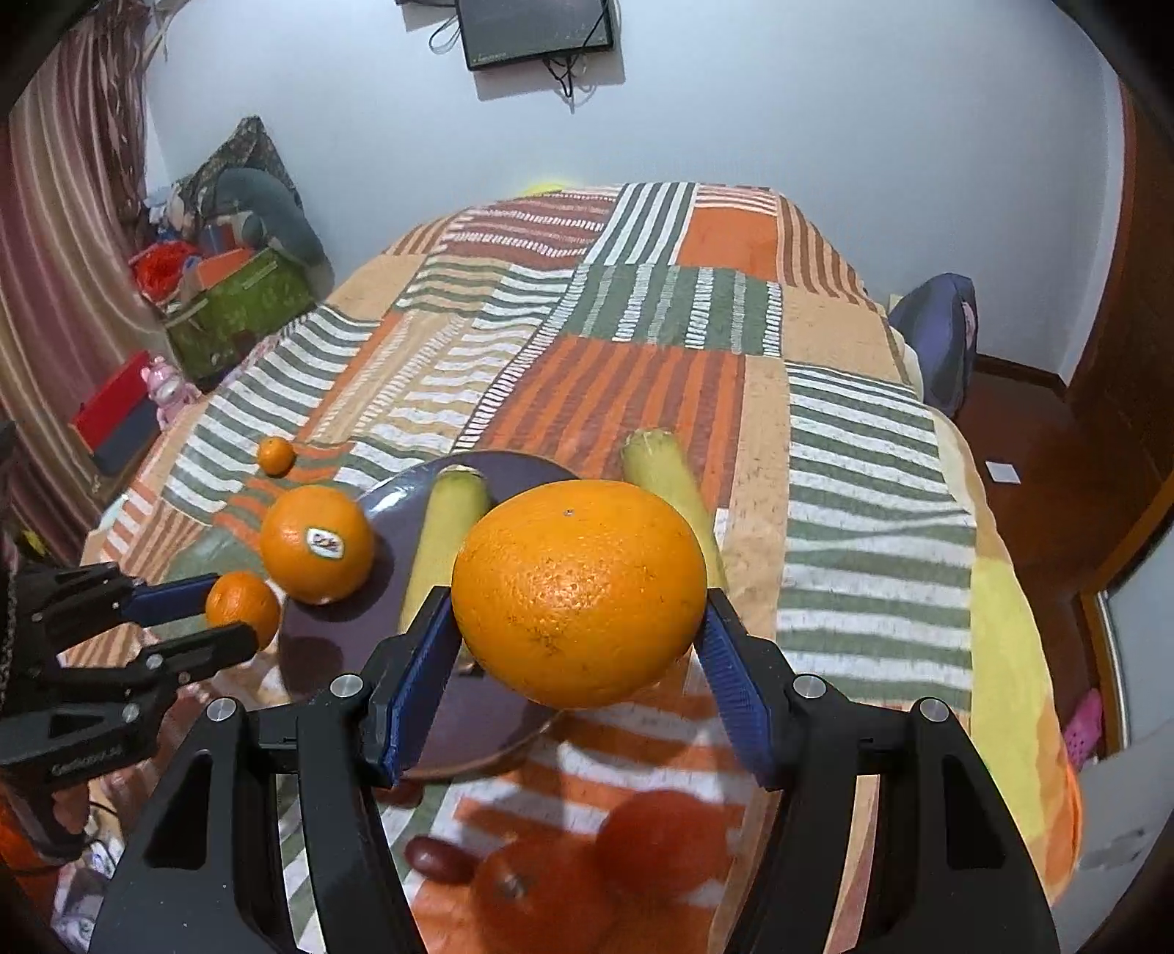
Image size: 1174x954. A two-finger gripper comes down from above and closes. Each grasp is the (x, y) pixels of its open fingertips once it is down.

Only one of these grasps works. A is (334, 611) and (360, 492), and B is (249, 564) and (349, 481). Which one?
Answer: A

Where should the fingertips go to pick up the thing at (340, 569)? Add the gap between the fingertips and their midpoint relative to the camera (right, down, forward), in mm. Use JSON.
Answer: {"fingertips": [[266, 602], [376, 500]], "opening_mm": 88, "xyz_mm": [-140, 36, 222]}

